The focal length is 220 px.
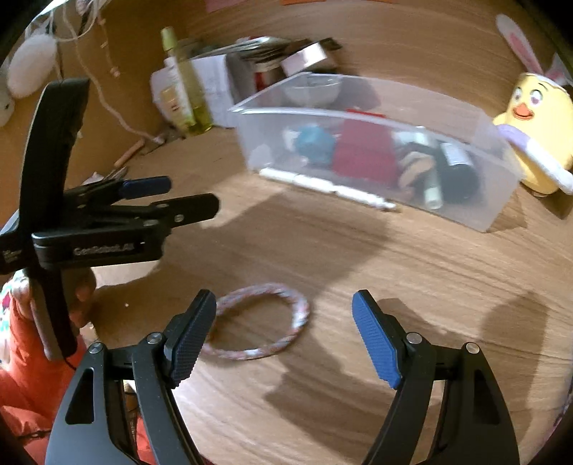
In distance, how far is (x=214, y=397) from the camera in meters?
0.103

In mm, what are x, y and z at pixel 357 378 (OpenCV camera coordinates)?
(42, 79, 101)

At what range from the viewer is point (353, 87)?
23.5 centimetres

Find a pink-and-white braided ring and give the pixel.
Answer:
[263,320]

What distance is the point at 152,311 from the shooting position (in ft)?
0.481

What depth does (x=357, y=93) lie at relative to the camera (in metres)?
0.239

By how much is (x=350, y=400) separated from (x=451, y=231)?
0.501ft

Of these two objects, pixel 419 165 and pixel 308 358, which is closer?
pixel 308 358

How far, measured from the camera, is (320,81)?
250 mm

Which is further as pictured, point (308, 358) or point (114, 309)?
point (114, 309)

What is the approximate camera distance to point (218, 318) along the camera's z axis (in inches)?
5.43

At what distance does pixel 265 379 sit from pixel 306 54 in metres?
0.396

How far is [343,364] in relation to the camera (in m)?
0.108

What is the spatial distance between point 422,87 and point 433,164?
26.8 centimetres

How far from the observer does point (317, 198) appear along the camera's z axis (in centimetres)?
19.4

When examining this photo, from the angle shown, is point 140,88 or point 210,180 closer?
point 210,180

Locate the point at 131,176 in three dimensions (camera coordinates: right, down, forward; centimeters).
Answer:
(-26.0, -10.5, 30.6)

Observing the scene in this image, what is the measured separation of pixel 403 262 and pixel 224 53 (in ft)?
1.190
